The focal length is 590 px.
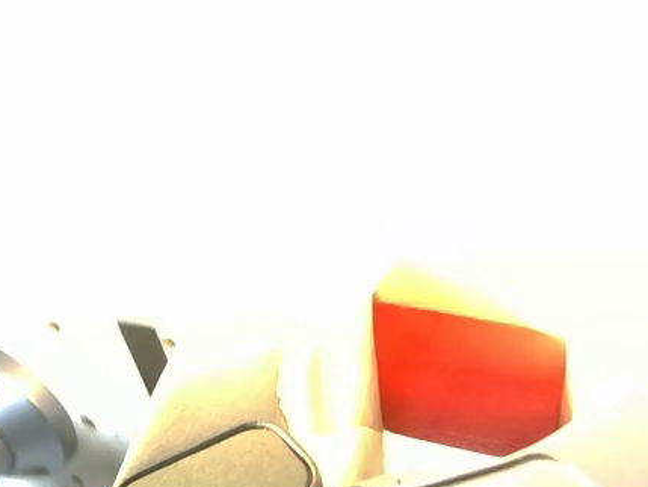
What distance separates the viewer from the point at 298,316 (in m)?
0.220

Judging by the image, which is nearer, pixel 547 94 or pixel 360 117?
pixel 547 94

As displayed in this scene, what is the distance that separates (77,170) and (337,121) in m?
0.106

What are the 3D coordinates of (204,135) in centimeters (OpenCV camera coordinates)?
(-3.8, -3.4, 19.5)

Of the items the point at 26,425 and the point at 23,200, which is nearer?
the point at 23,200

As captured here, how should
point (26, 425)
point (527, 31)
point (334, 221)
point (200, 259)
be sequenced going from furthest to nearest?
point (26, 425) > point (200, 259) > point (334, 221) > point (527, 31)

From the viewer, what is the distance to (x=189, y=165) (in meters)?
0.203

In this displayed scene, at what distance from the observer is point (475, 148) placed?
16.2 cm

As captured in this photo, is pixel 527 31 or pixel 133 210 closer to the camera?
pixel 527 31

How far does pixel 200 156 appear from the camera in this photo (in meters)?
0.200

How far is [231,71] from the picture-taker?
17.9 centimetres

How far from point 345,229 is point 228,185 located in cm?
4.2

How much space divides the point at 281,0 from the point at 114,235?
0.118m

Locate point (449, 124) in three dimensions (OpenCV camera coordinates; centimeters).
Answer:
(3.4, -3.2, 16.1)

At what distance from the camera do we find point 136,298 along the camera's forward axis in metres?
0.249

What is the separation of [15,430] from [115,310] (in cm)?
11.4

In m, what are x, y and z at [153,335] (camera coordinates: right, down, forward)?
(-0.073, 0.040, 0.258)

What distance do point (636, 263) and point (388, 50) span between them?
0.291ft

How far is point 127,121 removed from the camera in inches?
8.03

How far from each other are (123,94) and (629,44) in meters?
0.149

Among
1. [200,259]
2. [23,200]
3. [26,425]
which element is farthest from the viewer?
[26,425]

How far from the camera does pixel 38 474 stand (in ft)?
1.113

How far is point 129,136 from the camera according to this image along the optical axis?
207mm
